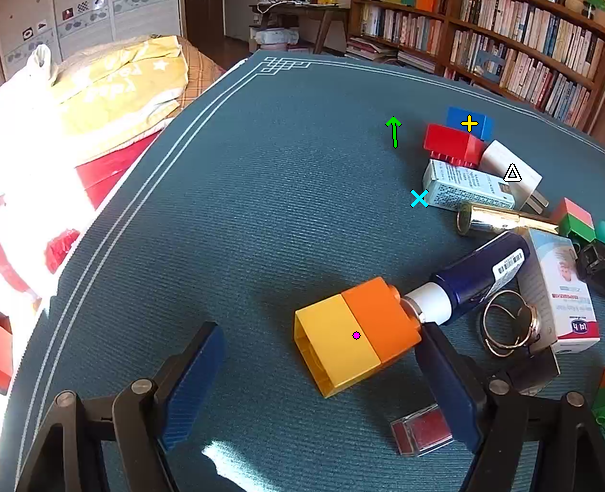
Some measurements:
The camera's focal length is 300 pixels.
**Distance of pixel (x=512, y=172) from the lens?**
0.167m

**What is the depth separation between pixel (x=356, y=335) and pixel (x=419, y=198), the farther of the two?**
0.090m

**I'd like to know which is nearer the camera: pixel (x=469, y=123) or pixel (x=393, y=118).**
pixel (x=469, y=123)

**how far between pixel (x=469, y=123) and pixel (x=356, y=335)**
0.180m

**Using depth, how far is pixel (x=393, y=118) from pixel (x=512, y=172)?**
0.139m

